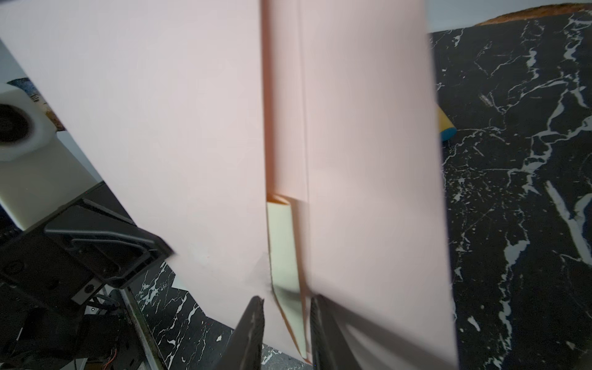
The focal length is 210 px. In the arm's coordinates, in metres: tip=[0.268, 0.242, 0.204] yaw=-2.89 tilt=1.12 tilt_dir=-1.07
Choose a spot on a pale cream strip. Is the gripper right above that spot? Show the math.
Pale cream strip: at (281, 244)
Going straight down, the gripper lands at: (288, 305)
Gap right in the picture ≈ 0.012 m (measured in the arm's xy plane; from this camera angle, the point appears left of the landing spot)
Gap up in the picture ≈ 0.015 m
Picture right, in the arm's axes = (cos(yaw), sin(yaw)) = (cos(-2.89), sin(-2.89)) = (-0.969, -0.249)
Picture up, in the arm's axes = (-sin(yaw), cos(yaw)) = (0.249, -0.969)
Move = gap right × picture right + gap up × picture up = 0.012 × (-0.969, -0.249) + 0.015 × (0.249, -0.969) = (-0.008, -0.018) m
New position = tip + move = (0.268, 0.242) + (-0.008, -0.018) = (0.260, 0.224) m
Length of the move = √((-0.008)² + (-0.018)²) = 0.01970 m
Lined up (within 0.02 m)? 0.01970 < 0.02, so yes
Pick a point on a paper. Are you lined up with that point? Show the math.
Paper: at (160, 128)
Going straight down, the gripper lands at: (288, 305)
Gap right in the picture ≈ -0.013 m
Gap up in the picture ≈ 0.043 m
Picture right, in the arm's axes = (cos(yaw), sin(yaw)) = (cos(-2.89), sin(-2.89)) = (-0.969, -0.249)
Picture up, in the arm's axes = (-sin(yaw), cos(yaw)) = (0.249, -0.969)
Move = gap right × picture right + gap up × picture up = -0.013 × (-0.969, -0.249) + 0.043 × (0.249, -0.969) = (0.023, -0.038) m
New position = tip + move = (0.268, 0.242) + (0.023, -0.038) = (0.291, 0.204) m
Length of the move = √(0.023² + (-0.038)²) = 0.044 m
Lined up (within 0.02 m)? 0.044 ≥ 0.02, so no
